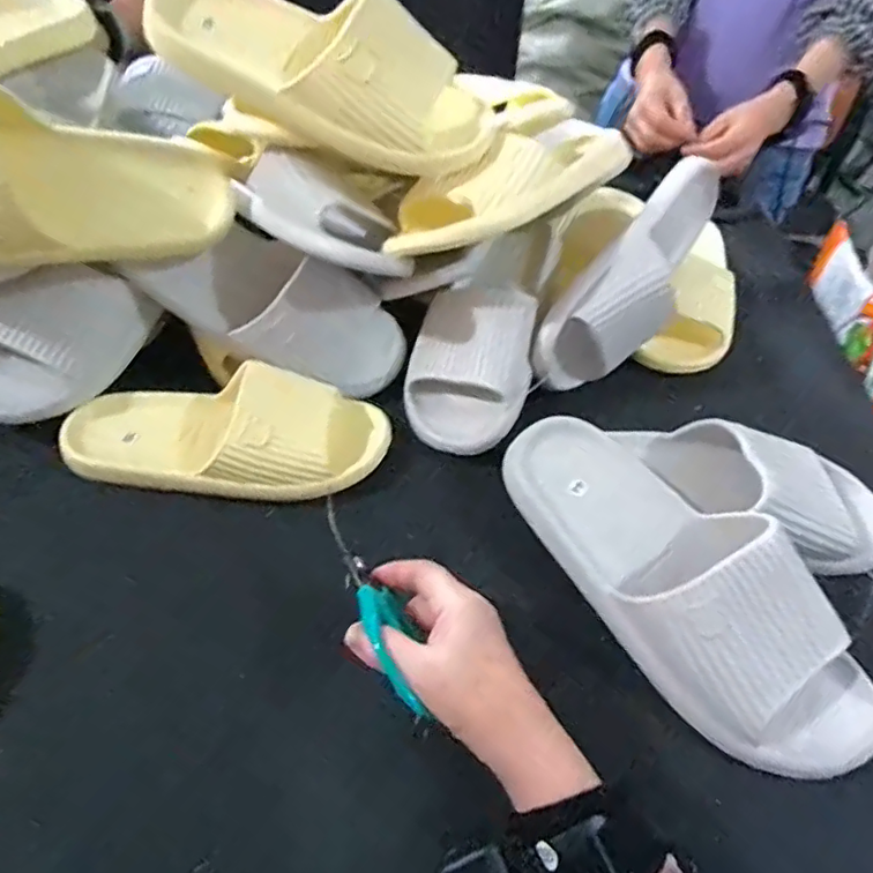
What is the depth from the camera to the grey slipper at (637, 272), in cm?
58.0
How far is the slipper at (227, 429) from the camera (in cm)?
49.2
